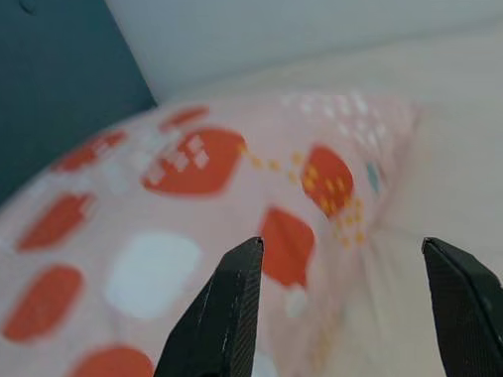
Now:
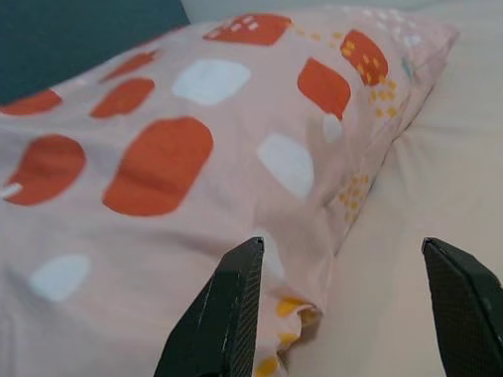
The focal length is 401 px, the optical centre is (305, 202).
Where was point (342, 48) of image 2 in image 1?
[304, 178]
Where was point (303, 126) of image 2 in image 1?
[263, 322]
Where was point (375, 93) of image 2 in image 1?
[341, 221]
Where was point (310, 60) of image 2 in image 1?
[267, 209]
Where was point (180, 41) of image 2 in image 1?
[115, 179]
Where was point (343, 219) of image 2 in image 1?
out of view
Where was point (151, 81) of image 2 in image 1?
[79, 273]
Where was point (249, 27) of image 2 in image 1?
[196, 161]
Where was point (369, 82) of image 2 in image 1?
[334, 212]
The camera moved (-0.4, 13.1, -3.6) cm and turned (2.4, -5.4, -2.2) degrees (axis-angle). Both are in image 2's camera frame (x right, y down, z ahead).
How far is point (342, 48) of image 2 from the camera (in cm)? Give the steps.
Match in image 1: (304, 178)
Lens distortion: small
Without the rotation = (304, 178) rotated by (-2.4, 5.4, 2.2) degrees = (342, 195)
Disparity in y = 195 - 48 = 147 px
Pixels from centre = 195 - 202 = -7 px
Depth = (focal length × move down - pixels from centre × move ahead) / disparity = (401 × 13.1 - (-7) × (-3.6)) / 147 = (5253.1 - 25.2) / 147 = 5227.9 / 147 = 35.6 cm
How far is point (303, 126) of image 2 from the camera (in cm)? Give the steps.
Match in image 1: (263, 322)
Lens distortion: small
Without the rotation = (263, 322) rotated by (-2.4, 5.4, 2.2) degrees = (296, 339)
Disparity in y = 339 - 126 = 213 px
Pixels from centre = 339 - 202 = 137 px
Depth = (focal length × move down - pixels from centre × move ahead) / disparity = (401 × 13.1 - 137 × (-3.6)) / 213 = (5253.1 - (-493.2)) / 213 = 5746.3 / 213 = 27.0 cm
